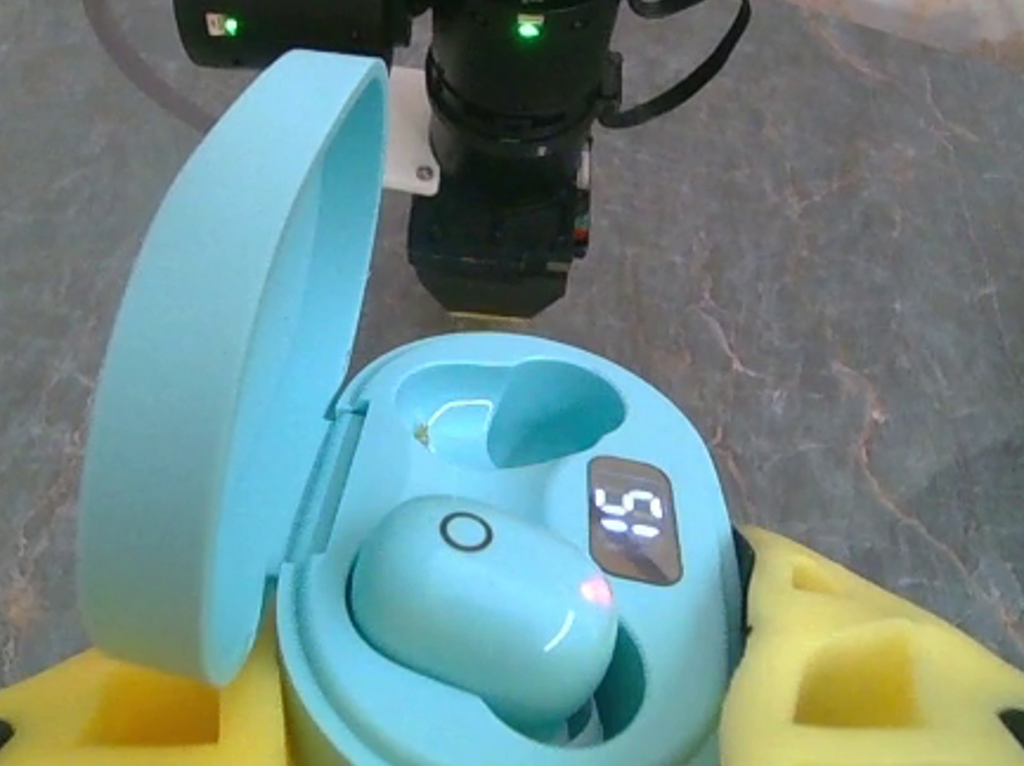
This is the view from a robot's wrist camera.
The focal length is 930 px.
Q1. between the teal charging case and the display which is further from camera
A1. The teal charging case lies farther out.

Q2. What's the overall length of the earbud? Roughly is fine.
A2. I'd say 2cm.

